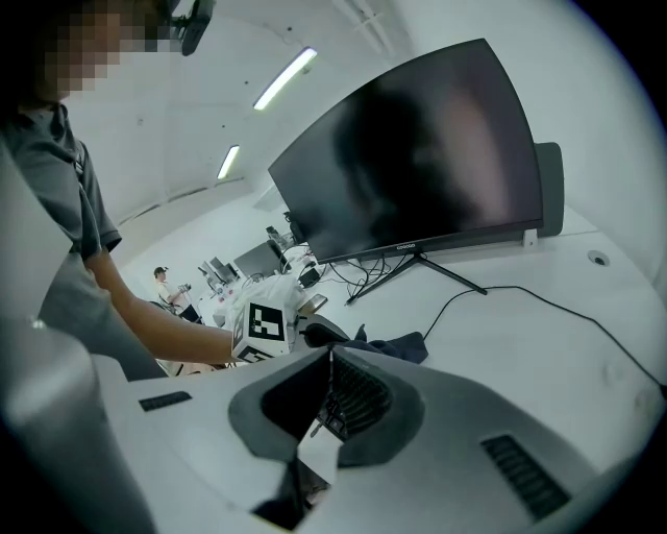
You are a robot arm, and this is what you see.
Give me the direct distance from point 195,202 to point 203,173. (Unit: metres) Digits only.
0.750
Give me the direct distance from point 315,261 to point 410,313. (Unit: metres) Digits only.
0.619
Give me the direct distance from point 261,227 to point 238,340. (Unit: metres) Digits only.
4.432
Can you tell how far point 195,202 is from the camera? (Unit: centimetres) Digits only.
298.8
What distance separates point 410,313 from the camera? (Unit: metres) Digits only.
0.328
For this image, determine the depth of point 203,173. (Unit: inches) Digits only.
107.4
